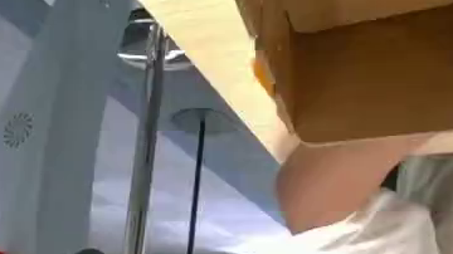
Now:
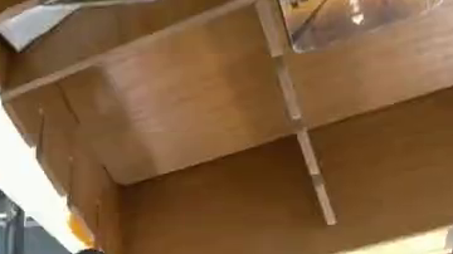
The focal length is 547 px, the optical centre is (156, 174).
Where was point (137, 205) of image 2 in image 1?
[321, 54]
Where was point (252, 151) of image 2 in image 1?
[448, 8]
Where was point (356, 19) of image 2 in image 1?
out of view
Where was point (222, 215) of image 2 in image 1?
[404, 73]
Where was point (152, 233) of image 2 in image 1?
[329, 85]
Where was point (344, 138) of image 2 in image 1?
out of view
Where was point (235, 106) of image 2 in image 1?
out of view
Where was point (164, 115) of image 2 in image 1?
out of view
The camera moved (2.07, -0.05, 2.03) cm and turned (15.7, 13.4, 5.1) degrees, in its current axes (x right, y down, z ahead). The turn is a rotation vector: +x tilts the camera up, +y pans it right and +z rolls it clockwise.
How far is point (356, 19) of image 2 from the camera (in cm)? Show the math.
Same point in image 1: out of view, so can't triangulate
Depth by eye ≈ 21.8 cm
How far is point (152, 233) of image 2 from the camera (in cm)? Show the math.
Same point in image 1: (329, 85)
Lens distortion: small
Without the rotation = (329, 85) rotated by (-15.7, -13.4, -5.1) degrees = (193, 228)
Parallax in x = 193 - 152 = 41 px
Pixels from centre = 193 - 156 = 37 px
Depth = (focal length * move right - pixels from centre * move ahead) / parallax = (547 * 2.07 - 37 * 2.03) / 41 = (1132.29 - 75.11) / 41 = 1057.18 / 41 = 25.8 cm
